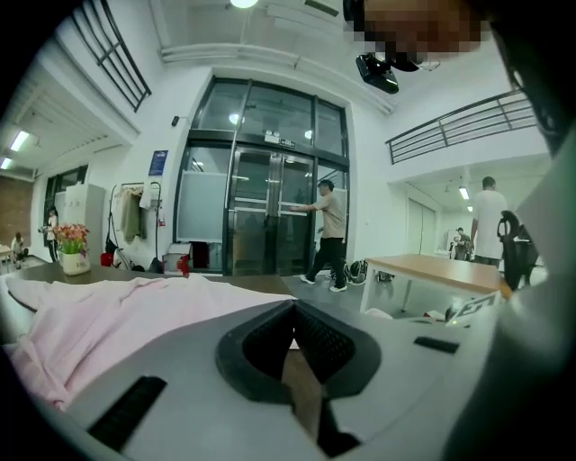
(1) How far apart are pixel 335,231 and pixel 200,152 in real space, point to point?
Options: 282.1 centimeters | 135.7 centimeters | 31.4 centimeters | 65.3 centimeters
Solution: 282.1 centimeters
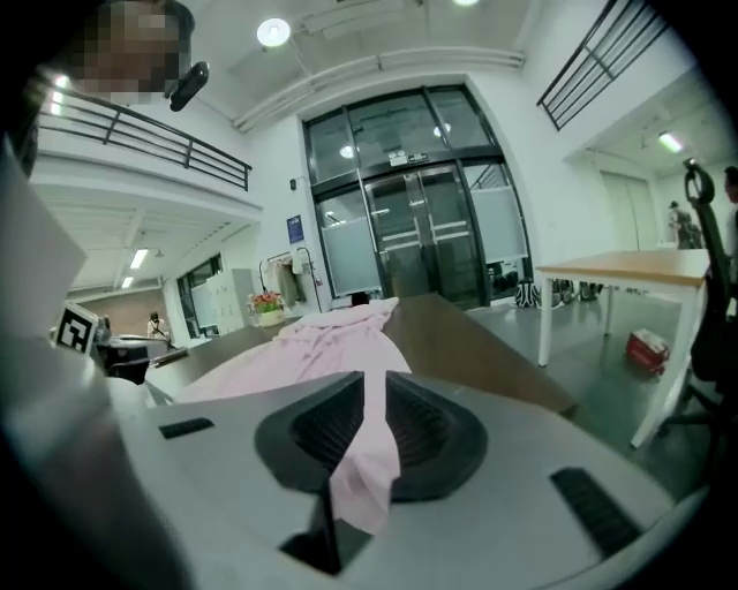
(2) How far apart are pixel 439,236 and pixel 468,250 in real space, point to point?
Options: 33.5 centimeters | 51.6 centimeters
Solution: 51.6 centimeters
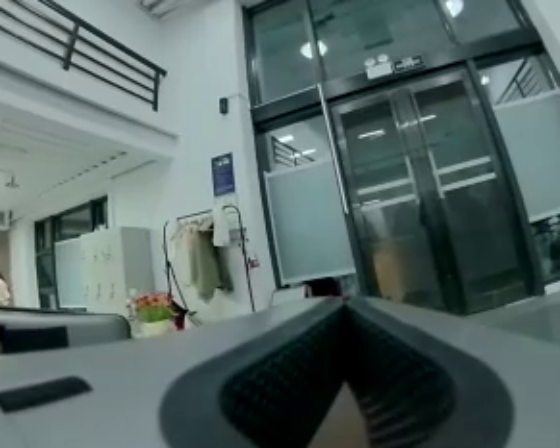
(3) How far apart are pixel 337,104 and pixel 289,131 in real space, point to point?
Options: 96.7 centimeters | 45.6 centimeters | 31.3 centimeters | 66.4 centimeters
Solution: 66.4 centimeters
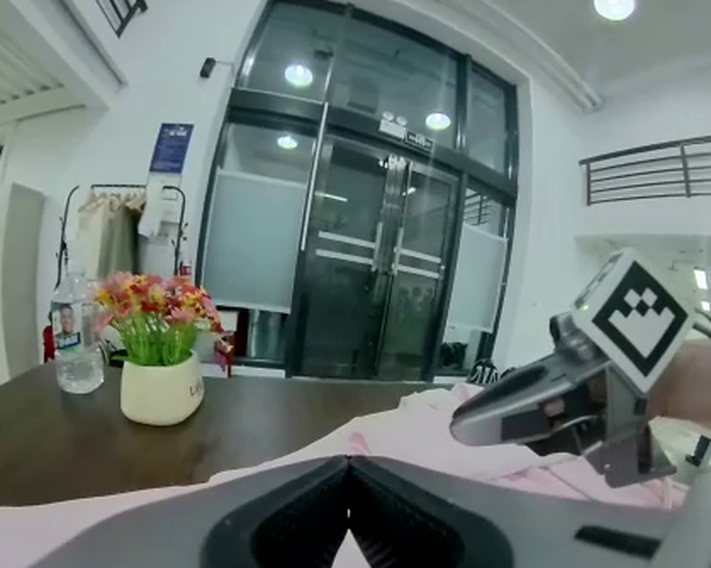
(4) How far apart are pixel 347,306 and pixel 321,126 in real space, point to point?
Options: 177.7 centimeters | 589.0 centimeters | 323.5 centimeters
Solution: 177.7 centimeters
